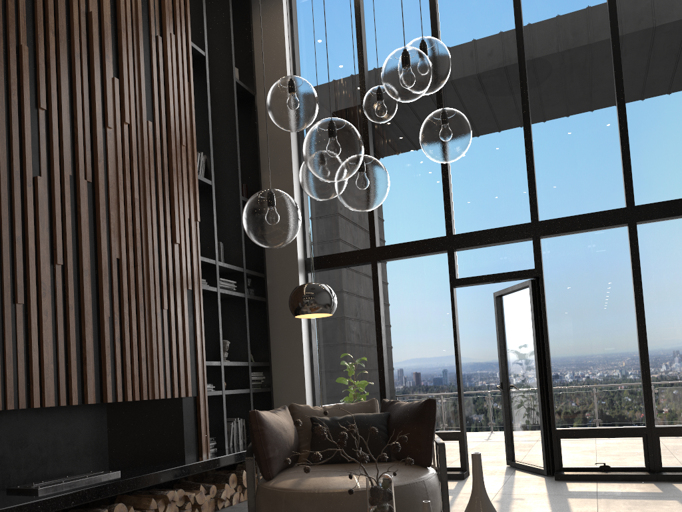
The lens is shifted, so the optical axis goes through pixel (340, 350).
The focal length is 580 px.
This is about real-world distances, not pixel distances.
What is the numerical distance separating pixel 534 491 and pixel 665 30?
14.6 ft

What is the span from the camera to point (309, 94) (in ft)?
8.48

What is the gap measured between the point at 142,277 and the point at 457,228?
329 cm

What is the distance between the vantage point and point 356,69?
6.71 m

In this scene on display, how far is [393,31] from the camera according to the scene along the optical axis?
6.55 meters

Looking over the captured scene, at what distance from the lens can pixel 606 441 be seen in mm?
5552

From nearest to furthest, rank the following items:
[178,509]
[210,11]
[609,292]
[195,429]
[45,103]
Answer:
[45,103]
[178,509]
[195,429]
[609,292]
[210,11]

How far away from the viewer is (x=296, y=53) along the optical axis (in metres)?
6.97

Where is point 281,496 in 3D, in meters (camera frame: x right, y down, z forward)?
(-0.39, 0.95, 3.83)

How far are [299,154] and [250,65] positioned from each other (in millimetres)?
1227

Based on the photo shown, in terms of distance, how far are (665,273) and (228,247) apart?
14.5 feet

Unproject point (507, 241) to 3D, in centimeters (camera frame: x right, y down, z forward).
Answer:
(168, -111, 588)

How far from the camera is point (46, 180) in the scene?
390 centimetres

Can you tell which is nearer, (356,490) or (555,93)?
(356,490)

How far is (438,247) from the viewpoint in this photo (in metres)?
6.16

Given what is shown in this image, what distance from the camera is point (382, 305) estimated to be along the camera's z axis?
6.49 meters

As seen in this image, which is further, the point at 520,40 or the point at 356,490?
the point at 520,40

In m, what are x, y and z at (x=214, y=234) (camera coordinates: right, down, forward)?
(-1.28, -1.18, 5.91)

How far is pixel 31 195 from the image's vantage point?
3.77 m

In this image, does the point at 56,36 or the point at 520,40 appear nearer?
the point at 56,36

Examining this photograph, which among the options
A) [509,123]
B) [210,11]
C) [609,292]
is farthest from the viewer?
[210,11]

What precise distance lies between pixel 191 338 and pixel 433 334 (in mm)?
2567

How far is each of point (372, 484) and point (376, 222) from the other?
454cm
